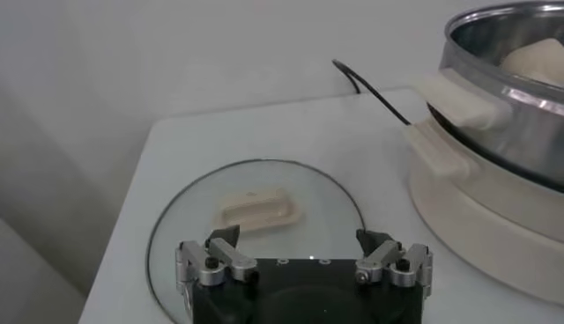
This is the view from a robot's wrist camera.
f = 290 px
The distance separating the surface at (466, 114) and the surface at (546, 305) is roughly 8.4 inches.
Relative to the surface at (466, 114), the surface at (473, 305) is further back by 2.2 inches.
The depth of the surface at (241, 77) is 22.9 inches.
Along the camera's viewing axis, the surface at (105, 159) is 24.7 inches out.
